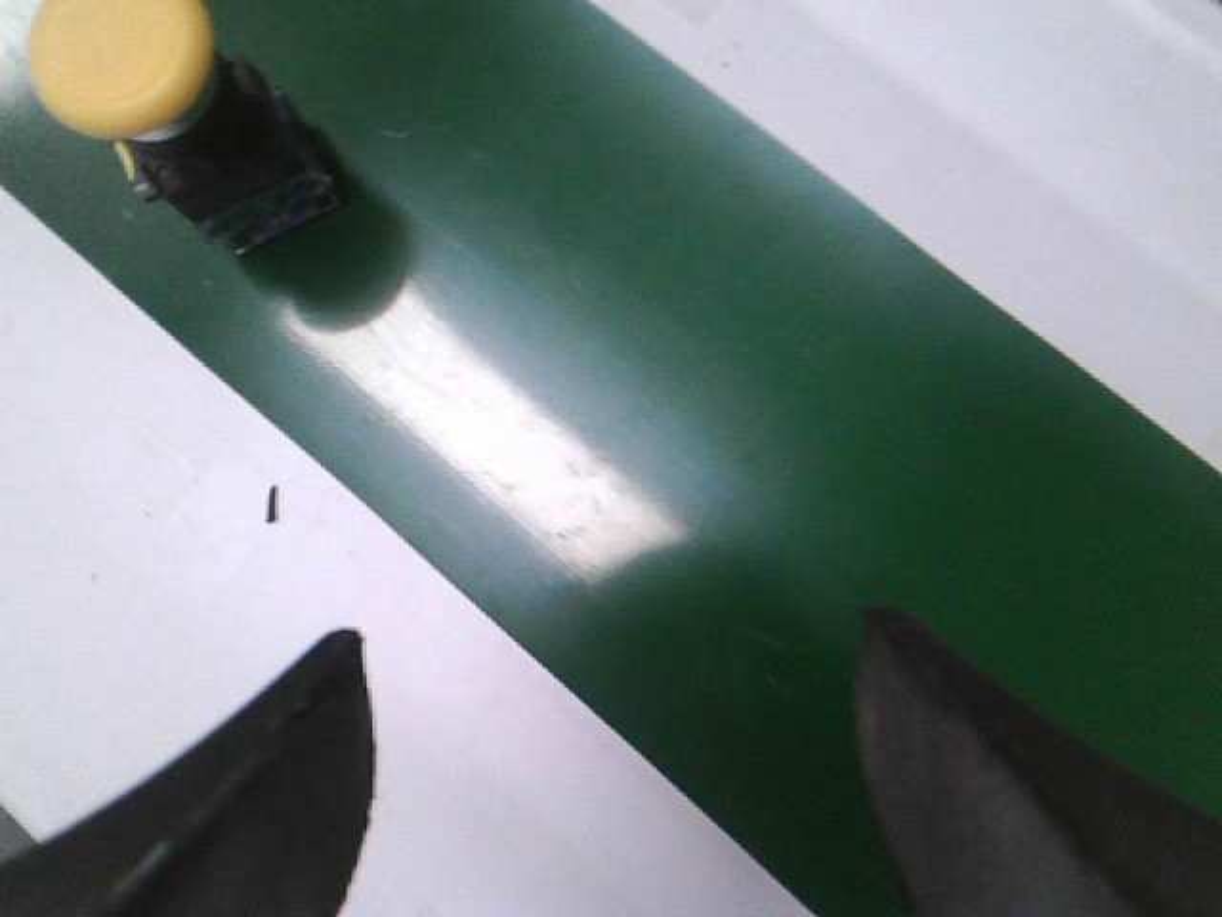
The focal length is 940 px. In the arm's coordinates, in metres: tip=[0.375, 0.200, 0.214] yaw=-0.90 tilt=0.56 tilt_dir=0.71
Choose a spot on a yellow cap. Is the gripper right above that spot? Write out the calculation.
Yellow cap: pixel (121, 67)
Spot straight below the gripper: (640, 658)
Offset right in the picture ≈ -0.083 m
Offset up in the picture ≈ 0.101 m
Picture right, in the arm's axes = (cos(yaw), sin(yaw)) = (cos(-0.90), sin(-0.90)) = (0.622, -0.783)
Picture up, in the arm's axes = (-sin(yaw), cos(yaw)) = (0.783, 0.622)
Move = offset right × picture right + offset up × picture up = -0.083 × (0.622, -0.783) + 0.101 × (0.783, 0.622) = (0.027, 0.128) m
Goal = tip + move = (0.375, 0.200) + (0.027, 0.128) = (0.402, 0.328) m
Length of the move = √(0.027² + 0.128²) = 0.131 m
Lined up (within 0.02 m)? 0.131 ≥ 0.02, so no
